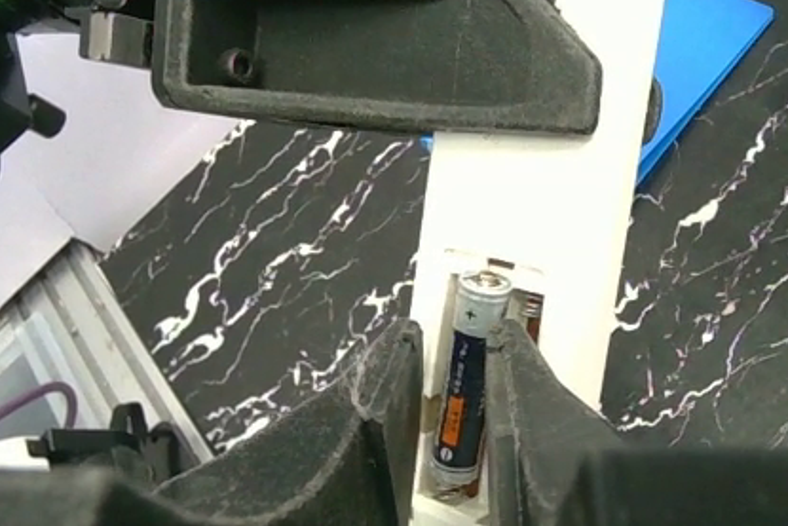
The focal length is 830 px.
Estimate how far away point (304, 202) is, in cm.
66.0
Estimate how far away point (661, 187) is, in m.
0.556
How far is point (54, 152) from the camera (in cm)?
66.4
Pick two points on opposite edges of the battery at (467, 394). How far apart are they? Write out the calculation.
True span ≈ 4.4 cm
Edges: (453, 488), (486, 270)
Span in the image = √((486 - 453)² + (488 - 270)²) = 220 px
